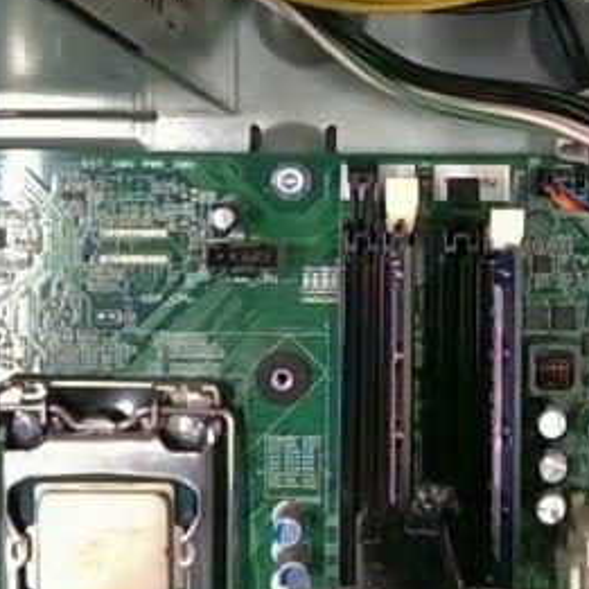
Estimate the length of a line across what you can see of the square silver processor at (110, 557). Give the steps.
Physical span ≈ 3.0 cm
Opposite edges: (32, 557), (174, 557)
Span in pixels = 174 − 32 = 142 px
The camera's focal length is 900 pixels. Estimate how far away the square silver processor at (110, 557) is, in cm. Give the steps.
Distance from the camera = focal length × physical span / span in pixels = 900 × 3.0 / 142 = 19.0 cm
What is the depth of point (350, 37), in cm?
18.7
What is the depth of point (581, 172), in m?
0.194
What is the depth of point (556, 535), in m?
0.185
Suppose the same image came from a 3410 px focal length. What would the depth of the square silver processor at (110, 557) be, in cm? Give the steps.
Distance from the camera = focal length × physical span / span in pixels = 3410 × 3.0 / 142 = 72.0 cm
